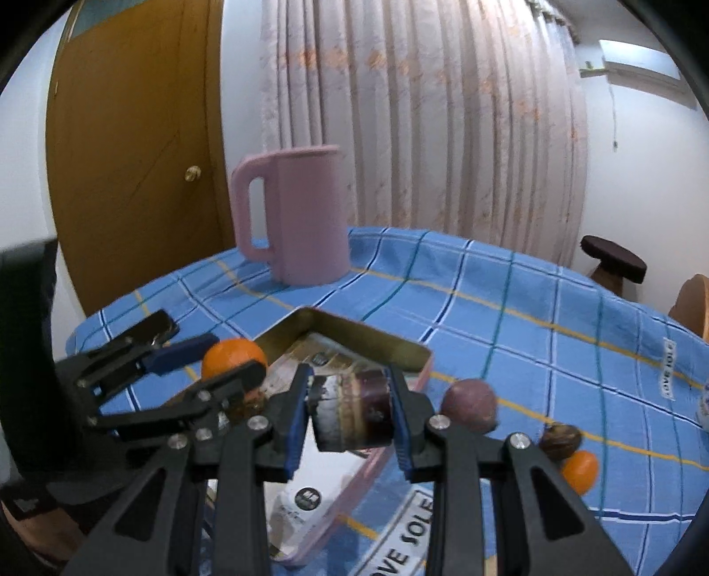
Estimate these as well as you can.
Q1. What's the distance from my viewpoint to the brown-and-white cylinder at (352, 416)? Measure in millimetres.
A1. 93 mm.

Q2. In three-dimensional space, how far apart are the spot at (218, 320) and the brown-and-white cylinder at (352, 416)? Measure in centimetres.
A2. 31 cm.

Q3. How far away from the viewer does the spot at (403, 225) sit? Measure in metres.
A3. 1.20 m.

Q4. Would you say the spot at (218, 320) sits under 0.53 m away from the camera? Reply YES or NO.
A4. YES.

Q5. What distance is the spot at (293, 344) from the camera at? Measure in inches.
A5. 12 in.

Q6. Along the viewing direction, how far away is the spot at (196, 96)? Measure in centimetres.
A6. 69 cm.

